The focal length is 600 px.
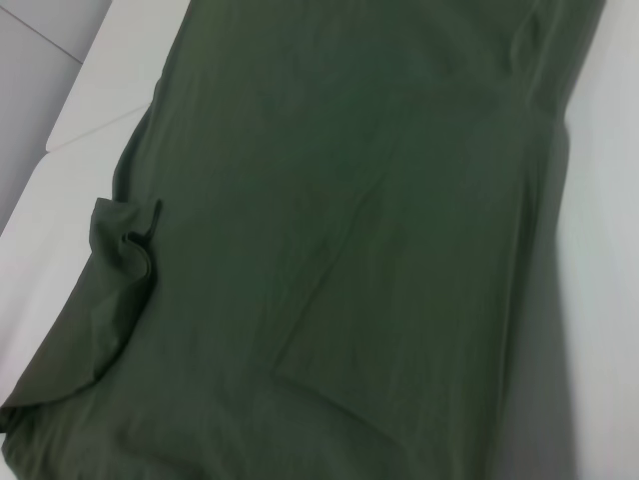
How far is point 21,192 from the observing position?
93.0 centimetres

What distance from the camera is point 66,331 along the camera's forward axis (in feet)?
1.800

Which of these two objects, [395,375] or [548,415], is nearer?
[548,415]

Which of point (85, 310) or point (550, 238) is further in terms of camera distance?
point (85, 310)

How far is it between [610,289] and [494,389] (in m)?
0.062

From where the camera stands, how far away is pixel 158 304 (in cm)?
46.9

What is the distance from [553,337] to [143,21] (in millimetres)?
775

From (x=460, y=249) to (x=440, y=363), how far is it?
0.186 feet

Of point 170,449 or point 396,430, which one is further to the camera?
point 170,449

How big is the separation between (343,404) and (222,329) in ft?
0.417

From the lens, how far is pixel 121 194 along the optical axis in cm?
61.8

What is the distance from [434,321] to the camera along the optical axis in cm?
28.5

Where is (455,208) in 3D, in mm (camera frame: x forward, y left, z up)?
(307, -66, 17)

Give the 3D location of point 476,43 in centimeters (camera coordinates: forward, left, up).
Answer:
(35.3, -8.8, 11.5)

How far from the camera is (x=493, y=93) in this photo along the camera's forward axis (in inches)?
12.77

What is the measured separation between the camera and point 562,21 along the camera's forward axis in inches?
12.43

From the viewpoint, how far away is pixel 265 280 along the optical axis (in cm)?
39.2
